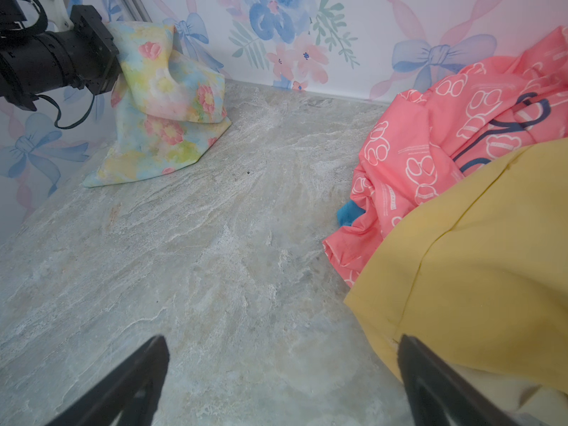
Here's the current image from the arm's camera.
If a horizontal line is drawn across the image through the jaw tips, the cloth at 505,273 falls above it.
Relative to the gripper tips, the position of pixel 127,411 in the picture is lower.
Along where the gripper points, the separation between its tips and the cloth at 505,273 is 8.9 cm.
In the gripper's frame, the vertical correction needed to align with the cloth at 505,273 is 4.1 cm down.
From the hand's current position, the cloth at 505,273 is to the right.
